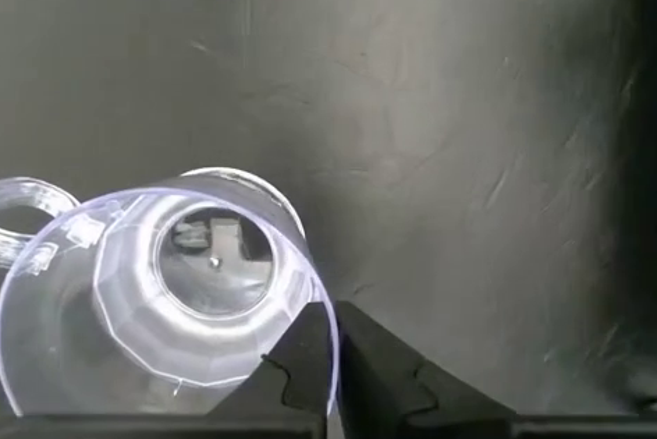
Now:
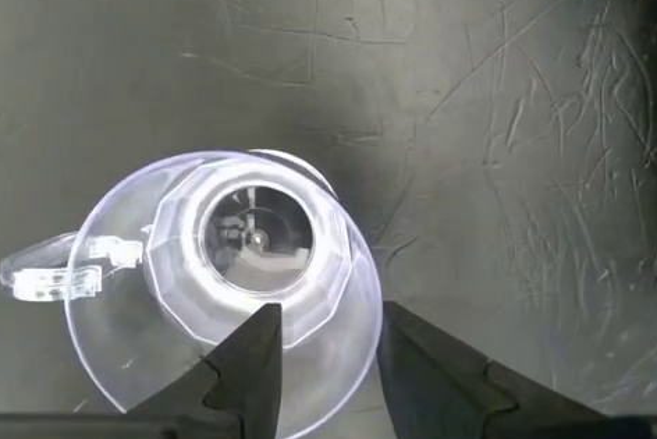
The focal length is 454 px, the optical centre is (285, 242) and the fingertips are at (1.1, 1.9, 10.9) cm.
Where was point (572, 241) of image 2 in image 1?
[530, 316]
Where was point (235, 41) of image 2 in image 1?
[249, 45]
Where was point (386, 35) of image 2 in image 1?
[397, 78]
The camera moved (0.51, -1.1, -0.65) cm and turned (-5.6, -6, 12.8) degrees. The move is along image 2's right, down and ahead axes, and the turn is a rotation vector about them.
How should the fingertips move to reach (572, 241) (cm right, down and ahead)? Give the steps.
Same point in image 1: (530, 316)
Lens distortion: small
Without the rotation = (530, 316) rotated by (5.6, 6, -12.8) degrees = (600, 210)
Parallax in y = 210 - 241 = -31 px
Pixels from centre = 210 - 242 = -32 px
Depth = (focal length * move down - pixels from centre * move ahead) / parallax = (454 * (-1.1) - (-32) * (-0.65)) / (-31) = (-499.4 - 20.8) / (-31) = -520.2 / (-31) = 16.8 cm
Right of the camera: about 10.8 cm
Down from the camera: about 0.0 cm
From the fingertips = (right, down, depth) - fingertips = (10.8, 0.0, 16.8) - (1.1, 1.9, 10.9) = (9.7, -1.9, 5.9) cm
Would closing now pinch that exact spot? no
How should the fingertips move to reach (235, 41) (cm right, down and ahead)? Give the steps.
Same point in image 1: (249, 45)
Lens distortion: small
Without the rotation = (249, 45) rotated by (5.6, 6, -12.8) degrees = (246, 0)
Parallax in y = 0 - 41 = -41 px
Pixels from centre = 0 - 242 = -242 px
Depth = (focal length * move down - pixels from centre * move ahead) / parallax = (454 * (-1.1) - (-242) * (-0.65)) / (-41) = (-499.4 - 157.3) / (-41) = -656.7 / (-41) = 16.0 cm
Right of the camera = (x - centre x) * depth / focal length = (235 - 285) * 16.0 / 454 = -1.8 cm
Down from the camera = (y - centre y) * depth / focal length = (41 - 242) * 16.0 / 454 = -7.1 cm
From the fingertips = (right, down, depth) - fingertips = (-1.8, -7.1, 16.0) - (1.1, 1.9, 10.9) = (-2.9, -9.0, 5.1) cm
Would closing now pinch that exact spot? no
